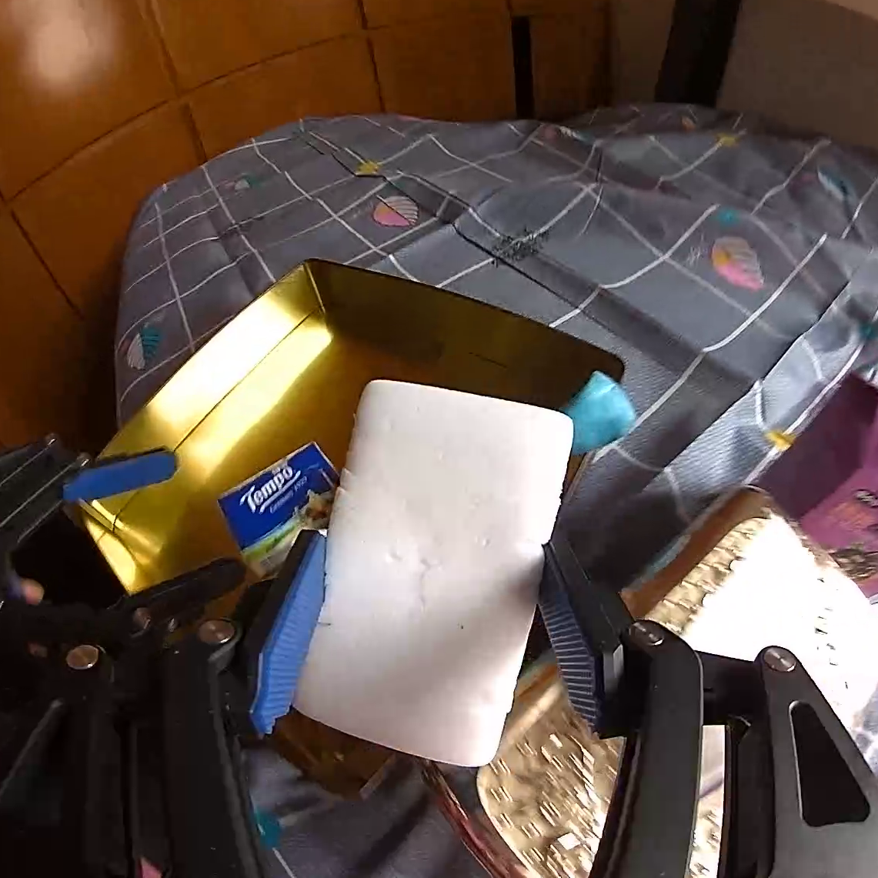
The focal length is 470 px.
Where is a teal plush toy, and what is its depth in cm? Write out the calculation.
Position in the image: (599, 408)
Edge pixels: (581, 388), (609, 443)
Apparent size = √((609 − 581)² + (443 − 388)²) = 62 px
Physical size ≈ 2.9 cm
Distance from the camera = focal length × physical size ÷ apparent size = 470 × 2.9 ÷ 62 = 22.0 cm
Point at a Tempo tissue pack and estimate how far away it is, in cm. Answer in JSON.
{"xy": [272, 502], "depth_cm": 26.1}
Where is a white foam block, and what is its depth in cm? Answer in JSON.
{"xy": [440, 562], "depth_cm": 10.8}
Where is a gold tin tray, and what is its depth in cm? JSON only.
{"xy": [248, 378], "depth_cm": 37.4}
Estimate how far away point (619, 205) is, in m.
0.41
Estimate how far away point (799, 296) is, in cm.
34.5
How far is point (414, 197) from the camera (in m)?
0.51
